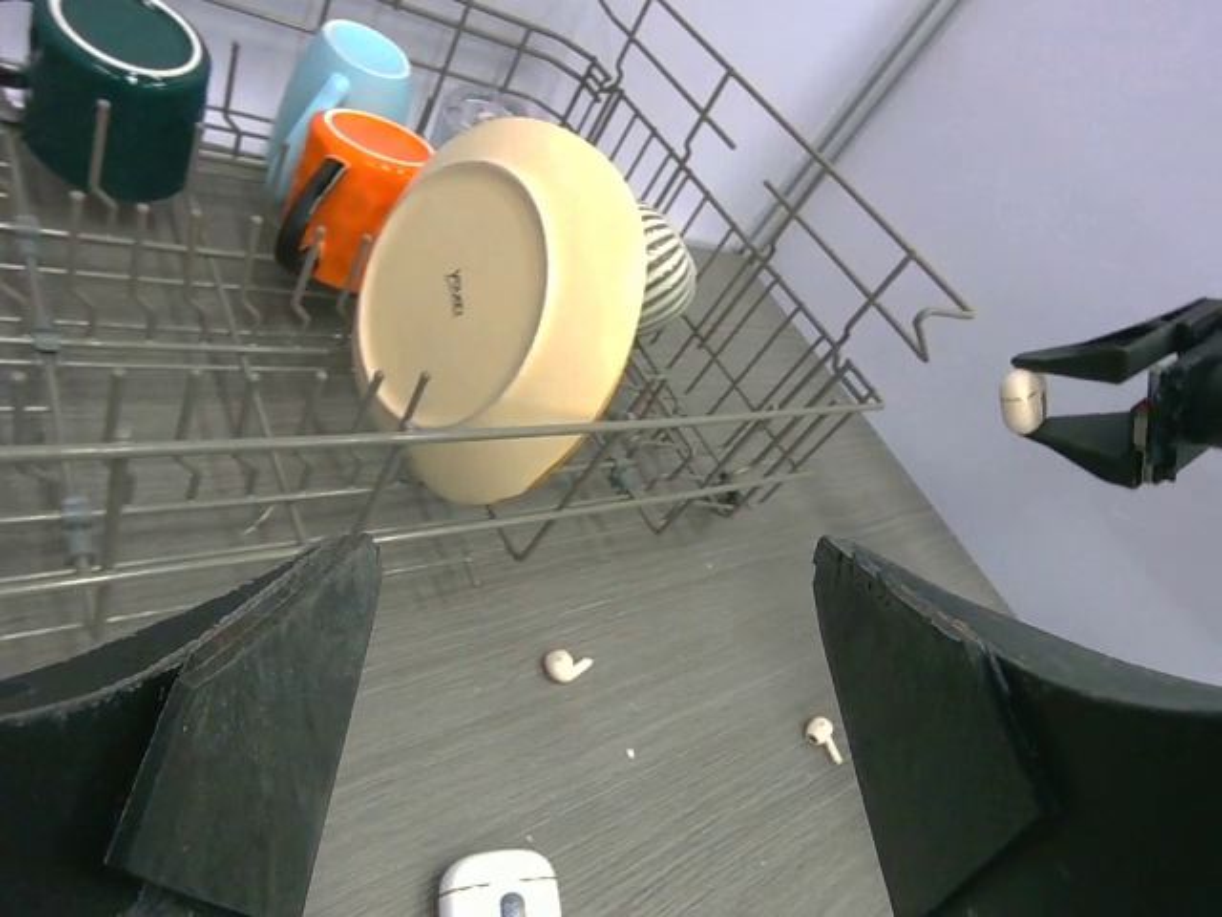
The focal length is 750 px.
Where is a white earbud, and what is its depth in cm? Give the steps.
Position in the image: (1024, 390)
Edge pixels: (1023, 371), (1023, 434)
Size in pixels = 434 - 371 = 63 px
True size ≈ 4.3 cm
Distance = focal length * true size / size in pixels = 750 * 4.3 / 63 = 51.2 cm
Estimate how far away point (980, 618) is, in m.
0.099
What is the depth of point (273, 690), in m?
0.102
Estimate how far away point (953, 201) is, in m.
0.809
